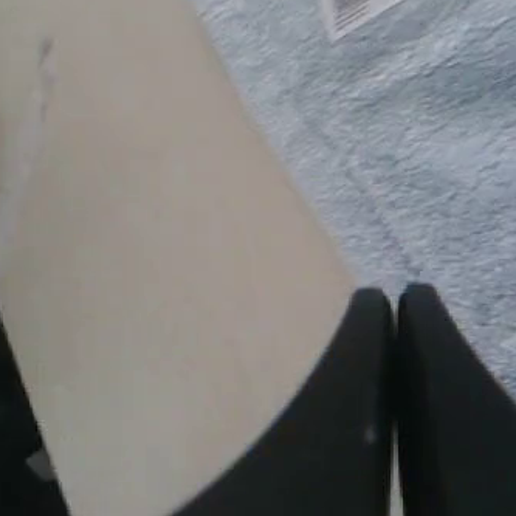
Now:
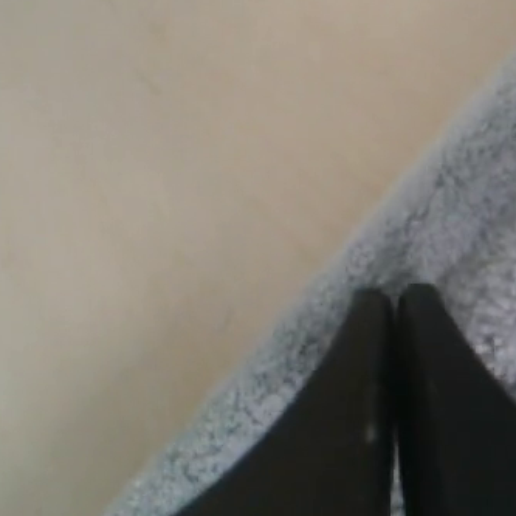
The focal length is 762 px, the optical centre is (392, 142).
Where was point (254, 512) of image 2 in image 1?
on the gripper
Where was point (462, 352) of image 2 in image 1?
on the gripper
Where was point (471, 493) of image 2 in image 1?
on the gripper
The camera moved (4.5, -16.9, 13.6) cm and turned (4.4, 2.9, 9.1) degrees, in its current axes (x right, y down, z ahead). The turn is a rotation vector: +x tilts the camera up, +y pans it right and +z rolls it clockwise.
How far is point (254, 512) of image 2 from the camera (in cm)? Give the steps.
Match in image 1: it moves with the camera, so can't triangulate
Depth ≈ 6.2 cm
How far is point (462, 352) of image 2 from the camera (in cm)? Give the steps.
Match in image 1: it moves with the camera, so can't triangulate
Depth ≈ 9.5 cm
